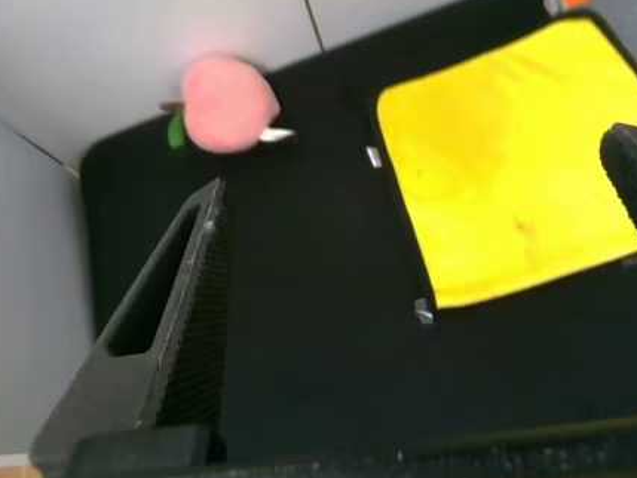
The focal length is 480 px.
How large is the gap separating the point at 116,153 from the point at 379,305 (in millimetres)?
409

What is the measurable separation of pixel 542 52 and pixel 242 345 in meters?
0.495

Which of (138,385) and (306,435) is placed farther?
(306,435)

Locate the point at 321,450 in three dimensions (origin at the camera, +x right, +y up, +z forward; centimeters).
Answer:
(0.3, -19.5, 44.3)

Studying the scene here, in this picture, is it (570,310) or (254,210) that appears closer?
(570,310)

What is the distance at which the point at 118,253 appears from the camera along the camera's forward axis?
575 millimetres

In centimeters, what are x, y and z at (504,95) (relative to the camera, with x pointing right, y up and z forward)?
(22.4, 17.2, 56.4)

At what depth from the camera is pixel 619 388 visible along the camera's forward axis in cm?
42.7

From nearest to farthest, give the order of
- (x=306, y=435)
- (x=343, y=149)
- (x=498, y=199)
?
(x=306, y=435), (x=498, y=199), (x=343, y=149)

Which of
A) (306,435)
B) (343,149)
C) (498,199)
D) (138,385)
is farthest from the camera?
(343,149)

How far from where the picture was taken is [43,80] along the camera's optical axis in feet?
1.781

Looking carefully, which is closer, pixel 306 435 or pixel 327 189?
pixel 306 435

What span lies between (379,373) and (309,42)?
406 mm

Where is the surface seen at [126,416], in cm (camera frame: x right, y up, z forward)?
(-2.7, -2.5, 6.8)

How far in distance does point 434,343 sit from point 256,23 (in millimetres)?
408

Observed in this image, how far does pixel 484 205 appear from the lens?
0.517 metres

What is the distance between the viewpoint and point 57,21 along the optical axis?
0.487m

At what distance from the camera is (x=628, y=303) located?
455mm

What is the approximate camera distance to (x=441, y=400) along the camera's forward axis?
447 millimetres

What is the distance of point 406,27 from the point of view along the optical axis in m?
0.626

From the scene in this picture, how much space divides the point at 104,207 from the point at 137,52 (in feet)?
0.635

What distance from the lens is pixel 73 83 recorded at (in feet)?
1.830

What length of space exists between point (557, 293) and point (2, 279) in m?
0.551
